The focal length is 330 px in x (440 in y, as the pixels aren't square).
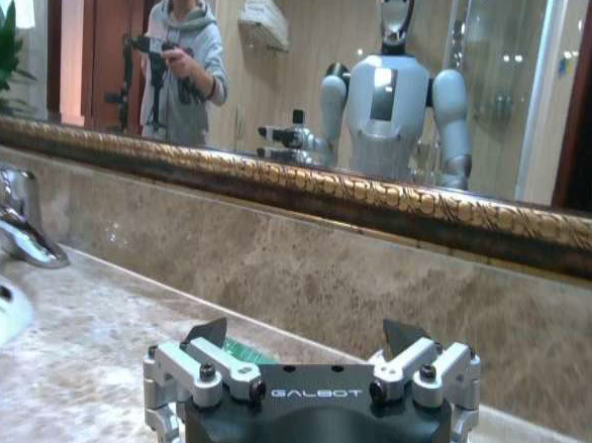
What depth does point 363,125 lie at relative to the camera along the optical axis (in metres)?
1.173

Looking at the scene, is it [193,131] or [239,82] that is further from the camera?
[239,82]

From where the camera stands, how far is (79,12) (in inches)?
83.22

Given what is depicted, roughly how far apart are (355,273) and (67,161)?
575 millimetres

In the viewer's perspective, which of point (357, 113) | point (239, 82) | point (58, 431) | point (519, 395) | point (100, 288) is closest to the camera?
point (58, 431)

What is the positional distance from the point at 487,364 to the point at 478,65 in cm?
241.3

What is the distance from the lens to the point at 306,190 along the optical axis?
0.438 meters

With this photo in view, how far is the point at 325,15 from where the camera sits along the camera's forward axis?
280.6 centimetres

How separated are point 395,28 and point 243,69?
5.125 ft

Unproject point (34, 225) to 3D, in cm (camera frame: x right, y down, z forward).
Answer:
(-45.1, 0.5, 55.3)

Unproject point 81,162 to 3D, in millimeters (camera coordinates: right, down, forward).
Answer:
(-408, -83, 611)

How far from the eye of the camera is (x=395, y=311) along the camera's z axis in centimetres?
40.9

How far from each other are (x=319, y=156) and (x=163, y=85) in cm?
87.0

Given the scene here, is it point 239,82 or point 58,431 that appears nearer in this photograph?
point 58,431

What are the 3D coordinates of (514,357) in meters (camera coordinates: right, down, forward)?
(0.240, 0.112, 0.364)

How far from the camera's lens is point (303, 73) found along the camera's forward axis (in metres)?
2.888

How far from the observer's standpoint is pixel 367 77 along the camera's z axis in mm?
1182

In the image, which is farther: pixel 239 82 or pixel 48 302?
pixel 239 82

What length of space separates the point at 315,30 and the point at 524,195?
189.1 cm

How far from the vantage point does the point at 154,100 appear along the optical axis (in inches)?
60.58

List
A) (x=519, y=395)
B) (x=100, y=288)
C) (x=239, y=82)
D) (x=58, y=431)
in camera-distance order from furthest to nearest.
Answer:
(x=239, y=82) → (x=100, y=288) → (x=519, y=395) → (x=58, y=431)

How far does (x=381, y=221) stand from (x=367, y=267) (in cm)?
4.8

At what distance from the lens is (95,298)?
471 mm
